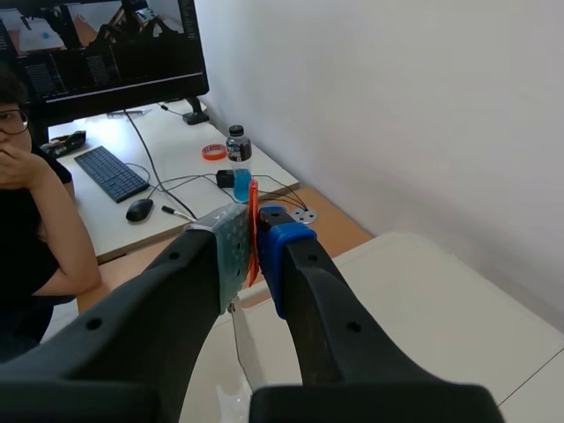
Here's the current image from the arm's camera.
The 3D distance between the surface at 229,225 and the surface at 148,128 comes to 60.4 inches.
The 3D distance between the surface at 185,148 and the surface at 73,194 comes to 16.4 inches.
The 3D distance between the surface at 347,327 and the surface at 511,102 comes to 22.6 inches.
